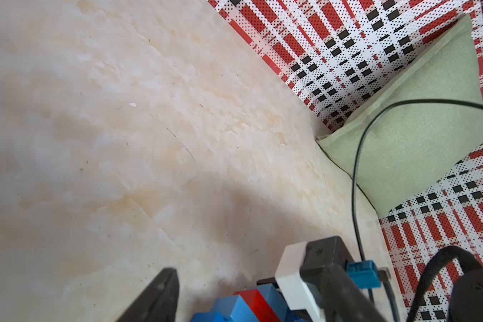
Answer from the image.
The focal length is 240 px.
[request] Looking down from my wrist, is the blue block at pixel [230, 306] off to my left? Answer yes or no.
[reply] Yes.
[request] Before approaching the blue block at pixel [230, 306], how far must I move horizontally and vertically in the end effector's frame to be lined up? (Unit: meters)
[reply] left: 0.017, down: 0.127
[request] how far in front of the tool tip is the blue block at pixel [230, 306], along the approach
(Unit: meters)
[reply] 0.065
